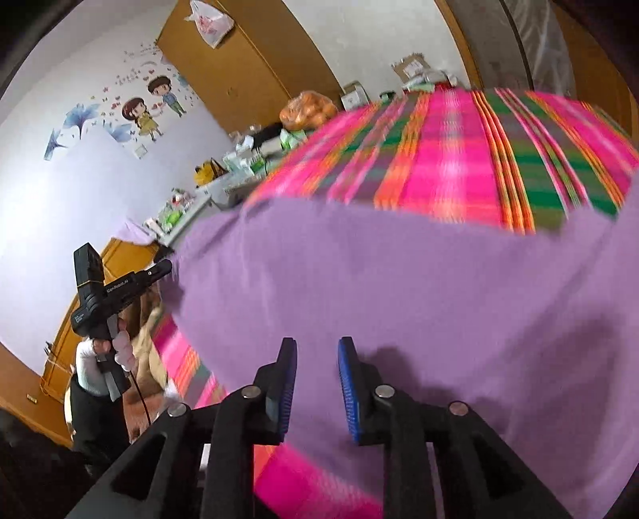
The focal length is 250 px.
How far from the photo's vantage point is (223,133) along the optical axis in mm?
1673

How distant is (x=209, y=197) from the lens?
131.7 cm

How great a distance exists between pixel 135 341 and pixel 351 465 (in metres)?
1.053

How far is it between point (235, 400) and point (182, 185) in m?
1.918

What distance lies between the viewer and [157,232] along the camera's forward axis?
4.246 ft

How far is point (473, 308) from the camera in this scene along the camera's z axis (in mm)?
117

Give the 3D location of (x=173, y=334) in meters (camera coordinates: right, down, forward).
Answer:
(-0.192, 0.072, 0.283)

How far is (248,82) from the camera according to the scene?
112.7cm

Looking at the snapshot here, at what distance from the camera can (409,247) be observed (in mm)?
162

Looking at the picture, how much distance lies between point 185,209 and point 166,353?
4.636ft

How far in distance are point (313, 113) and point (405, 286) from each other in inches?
47.04

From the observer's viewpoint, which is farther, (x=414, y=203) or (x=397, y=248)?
(x=414, y=203)

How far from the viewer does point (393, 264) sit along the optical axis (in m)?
0.162

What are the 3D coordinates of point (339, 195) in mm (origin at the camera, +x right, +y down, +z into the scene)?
(26, -101, 279)

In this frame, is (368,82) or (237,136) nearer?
(237,136)

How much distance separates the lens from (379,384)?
0.084 m

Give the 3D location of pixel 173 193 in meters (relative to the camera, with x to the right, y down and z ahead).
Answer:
(-1.036, -0.633, 1.473)

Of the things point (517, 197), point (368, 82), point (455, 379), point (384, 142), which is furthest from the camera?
point (368, 82)

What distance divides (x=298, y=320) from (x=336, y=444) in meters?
0.089

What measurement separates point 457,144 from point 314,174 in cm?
21.5

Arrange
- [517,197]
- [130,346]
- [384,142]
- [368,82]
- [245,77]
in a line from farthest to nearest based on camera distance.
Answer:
1. [368,82]
2. [245,77]
3. [384,142]
4. [130,346]
5. [517,197]

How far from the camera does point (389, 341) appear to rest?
0.444 ft

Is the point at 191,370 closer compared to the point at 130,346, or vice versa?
the point at 191,370
